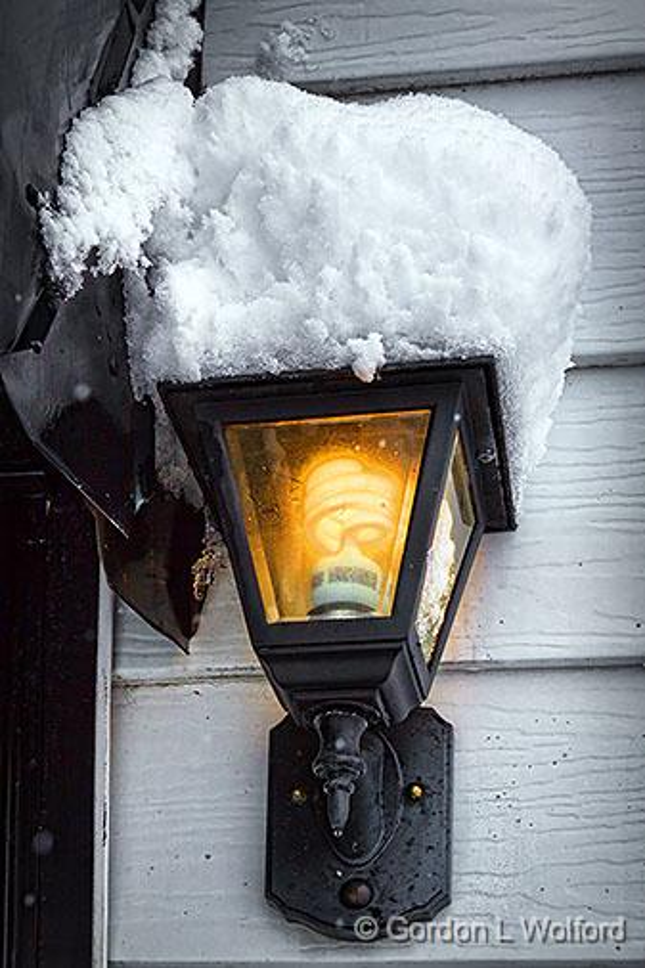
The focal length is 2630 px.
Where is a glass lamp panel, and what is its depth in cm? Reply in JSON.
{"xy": [446, 550], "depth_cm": 126.3}
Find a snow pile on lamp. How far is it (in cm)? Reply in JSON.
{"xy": [326, 238], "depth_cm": 123.3}
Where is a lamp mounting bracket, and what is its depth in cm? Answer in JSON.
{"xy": [374, 827], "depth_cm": 130.1}
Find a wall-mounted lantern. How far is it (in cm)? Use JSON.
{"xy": [351, 607], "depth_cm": 119.4}
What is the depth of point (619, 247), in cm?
136.9
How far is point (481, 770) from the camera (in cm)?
131.6
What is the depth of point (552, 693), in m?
1.319
